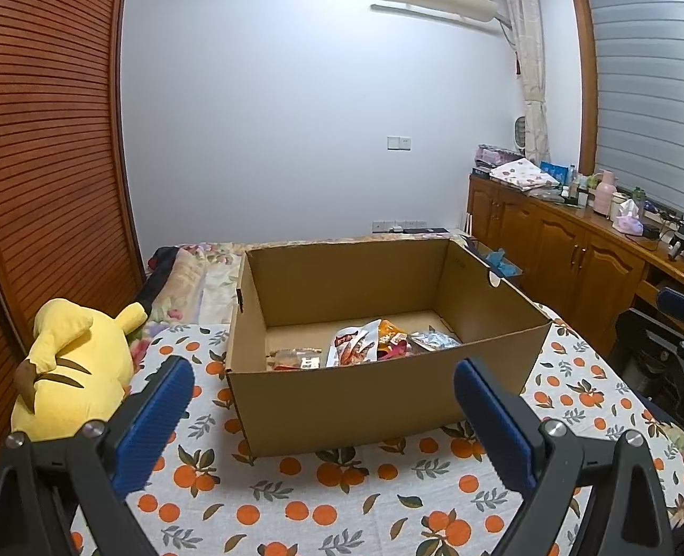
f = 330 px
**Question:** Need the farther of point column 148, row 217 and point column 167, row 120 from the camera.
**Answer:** point column 148, row 217

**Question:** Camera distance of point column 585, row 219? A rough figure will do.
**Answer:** around 4 ft

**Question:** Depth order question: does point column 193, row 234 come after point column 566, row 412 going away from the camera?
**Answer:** yes

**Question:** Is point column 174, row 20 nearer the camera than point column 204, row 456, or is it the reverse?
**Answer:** point column 204, row 456

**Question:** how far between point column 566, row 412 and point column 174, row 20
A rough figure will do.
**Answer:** around 8 ft

